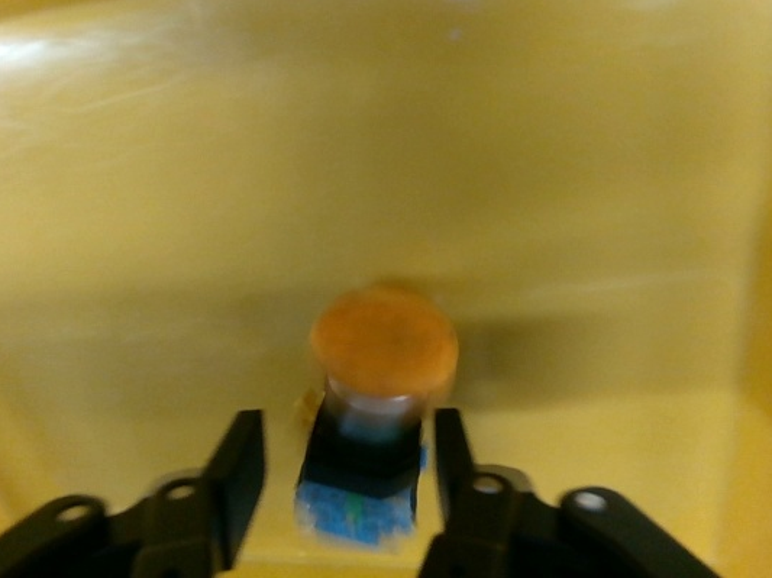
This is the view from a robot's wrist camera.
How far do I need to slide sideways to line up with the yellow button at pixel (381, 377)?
right by 1.0 centimetres
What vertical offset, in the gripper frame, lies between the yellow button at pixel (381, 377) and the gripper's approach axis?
up by 2.6 centimetres
